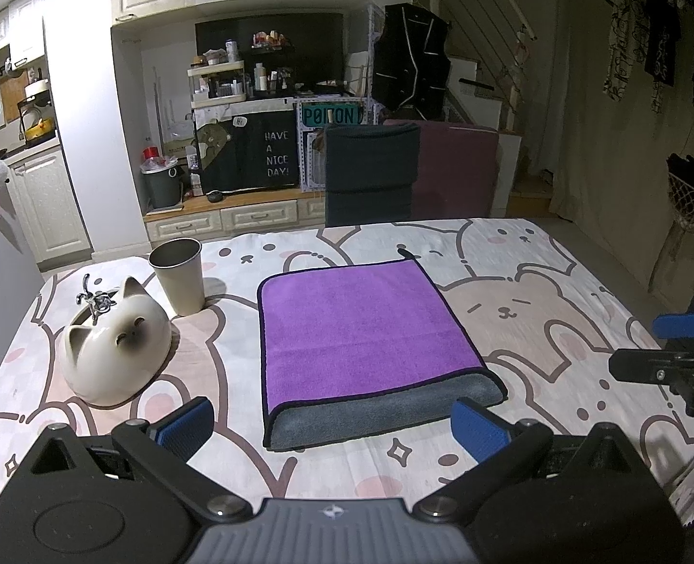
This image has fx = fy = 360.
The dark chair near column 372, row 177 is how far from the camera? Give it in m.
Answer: 1.376 meters
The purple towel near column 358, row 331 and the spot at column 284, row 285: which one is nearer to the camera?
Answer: The purple towel near column 358, row 331
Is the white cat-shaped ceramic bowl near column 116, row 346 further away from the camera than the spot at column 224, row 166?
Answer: No
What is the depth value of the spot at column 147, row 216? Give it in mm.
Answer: 2056 millimeters
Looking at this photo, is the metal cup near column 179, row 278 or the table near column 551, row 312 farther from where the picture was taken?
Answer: The table
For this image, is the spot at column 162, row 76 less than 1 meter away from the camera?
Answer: No
